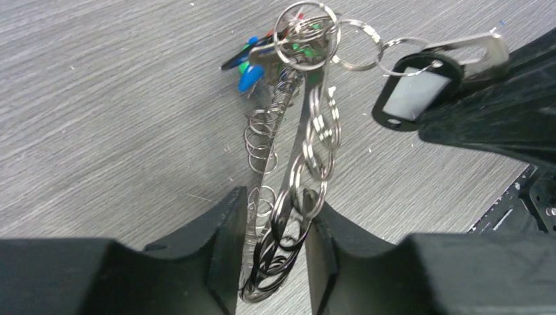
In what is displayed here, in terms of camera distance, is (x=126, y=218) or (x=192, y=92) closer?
(x=126, y=218)

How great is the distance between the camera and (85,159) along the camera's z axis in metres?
0.184

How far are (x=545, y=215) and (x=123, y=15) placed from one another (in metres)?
0.448

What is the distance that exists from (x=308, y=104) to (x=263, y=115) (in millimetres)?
110

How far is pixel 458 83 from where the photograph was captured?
0.307ft

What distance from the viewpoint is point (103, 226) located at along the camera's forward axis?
7.20 inches

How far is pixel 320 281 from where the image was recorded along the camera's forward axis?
91 mm

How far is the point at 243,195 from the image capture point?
5.46 inches

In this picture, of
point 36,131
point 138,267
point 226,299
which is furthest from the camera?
point 36,131

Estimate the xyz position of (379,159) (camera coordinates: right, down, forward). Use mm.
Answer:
(91, 2, 260)

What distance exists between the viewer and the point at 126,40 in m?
0.201

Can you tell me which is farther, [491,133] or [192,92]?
[192,92]

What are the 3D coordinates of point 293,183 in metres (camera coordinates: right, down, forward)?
(0.006, 0.010, 0.114)

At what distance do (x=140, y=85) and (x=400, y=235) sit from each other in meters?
0.245

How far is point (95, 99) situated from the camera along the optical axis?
0.190 meters

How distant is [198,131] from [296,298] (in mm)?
147

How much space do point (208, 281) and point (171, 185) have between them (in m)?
0.140

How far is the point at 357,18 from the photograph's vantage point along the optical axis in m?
0.270

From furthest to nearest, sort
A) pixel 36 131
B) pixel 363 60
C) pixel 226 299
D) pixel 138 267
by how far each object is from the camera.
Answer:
1. pixel 363 60
2. pixel 36 131
3. pixel 226 299
4. pixel 138 267

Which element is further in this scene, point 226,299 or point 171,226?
point 171,226

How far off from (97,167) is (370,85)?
0.755ft

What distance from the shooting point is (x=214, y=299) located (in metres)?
0.078

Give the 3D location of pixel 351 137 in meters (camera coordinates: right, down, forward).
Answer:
(0.065, -0.017, 0.253)
